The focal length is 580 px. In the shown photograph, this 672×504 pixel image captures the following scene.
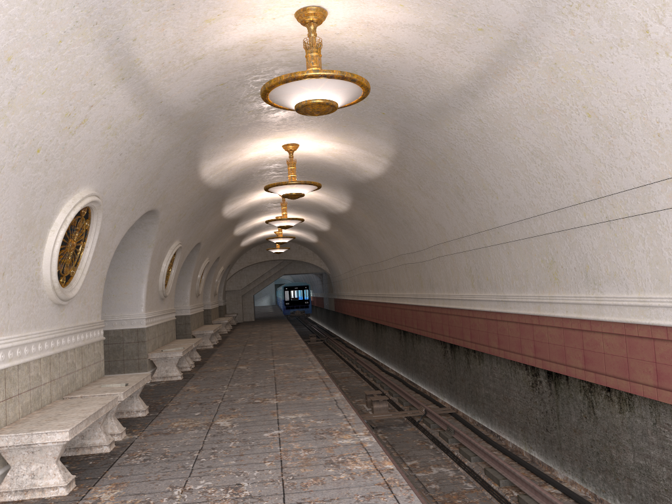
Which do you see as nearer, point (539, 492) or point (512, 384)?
point (539, 492)

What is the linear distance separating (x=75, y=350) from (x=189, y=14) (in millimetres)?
3948

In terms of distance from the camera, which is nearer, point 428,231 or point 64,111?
point 64,111

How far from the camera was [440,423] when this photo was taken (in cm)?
983

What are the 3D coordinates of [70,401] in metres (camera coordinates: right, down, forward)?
(-2.63, 1.48, 5.78)

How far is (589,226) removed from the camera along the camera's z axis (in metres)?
5.93

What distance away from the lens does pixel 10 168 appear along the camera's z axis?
4375 mm

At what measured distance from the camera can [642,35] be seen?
4.04 metres

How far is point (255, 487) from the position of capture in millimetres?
4408

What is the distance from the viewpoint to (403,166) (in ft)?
31.6

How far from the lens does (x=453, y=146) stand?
7.68 meters

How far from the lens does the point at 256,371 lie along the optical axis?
11.0 meters

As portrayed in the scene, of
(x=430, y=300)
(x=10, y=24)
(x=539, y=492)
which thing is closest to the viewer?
(x=10, y=24)

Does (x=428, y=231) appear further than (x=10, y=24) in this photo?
Yes

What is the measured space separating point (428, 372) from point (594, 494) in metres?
6.82

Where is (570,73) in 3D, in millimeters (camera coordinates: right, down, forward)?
(1969, -1501, 4885)

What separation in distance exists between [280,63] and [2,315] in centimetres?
377

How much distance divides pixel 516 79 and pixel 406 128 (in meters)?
2.71

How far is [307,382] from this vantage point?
9290 millimetres

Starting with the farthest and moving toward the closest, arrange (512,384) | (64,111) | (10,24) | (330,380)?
(330,380) > (512,384) > (64,111) > (10,24)

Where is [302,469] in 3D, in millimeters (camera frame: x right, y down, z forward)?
(-277, 1785, 4775)

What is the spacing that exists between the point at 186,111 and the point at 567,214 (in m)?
4.43

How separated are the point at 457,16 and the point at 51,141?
3.59 metres
